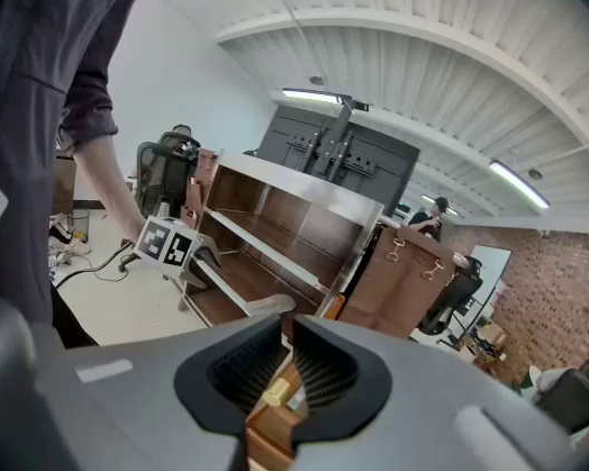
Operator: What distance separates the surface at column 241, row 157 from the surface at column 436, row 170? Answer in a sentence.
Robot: The surface at column 241, row 157 and the surface at column 436, row 170 are 4.50 m apart.
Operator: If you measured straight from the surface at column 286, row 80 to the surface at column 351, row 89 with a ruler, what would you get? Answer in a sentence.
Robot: A straight line from the surface at column 286, row 80 to the surface at column 351, row 89 would be 1.18 m long.
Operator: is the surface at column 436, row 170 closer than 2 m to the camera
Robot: no
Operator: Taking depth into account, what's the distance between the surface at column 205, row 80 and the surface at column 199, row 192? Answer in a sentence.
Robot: Taking depth into account, the surface at column 205, row 80 and the surface at column 199, row 192 are 2.50 m apart.
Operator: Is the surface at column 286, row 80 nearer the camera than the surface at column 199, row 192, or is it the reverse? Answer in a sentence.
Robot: Of the surface at column 286, row 80 and the surface at column 199, row 192, nearest the camera position is the surface at column 199, row 192.
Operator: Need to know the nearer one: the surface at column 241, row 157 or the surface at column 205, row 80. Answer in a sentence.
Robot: Looking at the surface at column 241, row 157 and the surface at column 205, row 80, what sits nearer the lens is the surface at column 241, row 157.
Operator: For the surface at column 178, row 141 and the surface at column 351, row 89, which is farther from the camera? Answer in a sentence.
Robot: Between the surface at column 178, row 141 and the surface at column 351, row 89, the one lying at greater depth is the surface at column 351, row 89.
